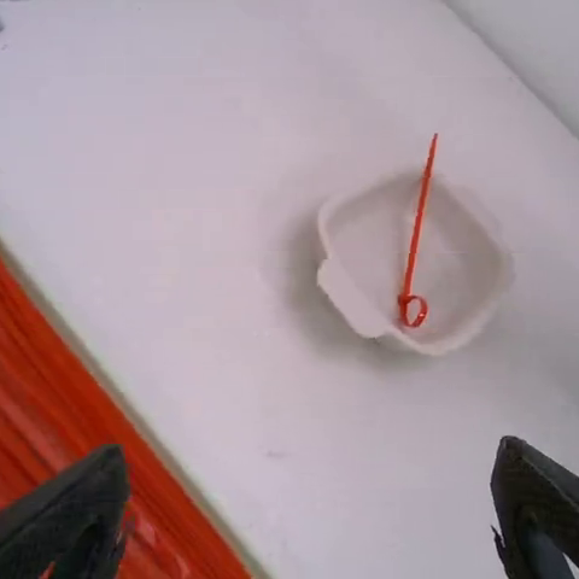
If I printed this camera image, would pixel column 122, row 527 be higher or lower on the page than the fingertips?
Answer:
lower
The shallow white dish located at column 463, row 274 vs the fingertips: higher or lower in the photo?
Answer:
higher
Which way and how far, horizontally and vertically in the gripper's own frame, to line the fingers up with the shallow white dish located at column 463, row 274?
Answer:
right by 14.0 centimetres / down by 10.1 centimetres
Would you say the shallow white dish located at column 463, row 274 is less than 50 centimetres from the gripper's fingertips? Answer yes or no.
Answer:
yes
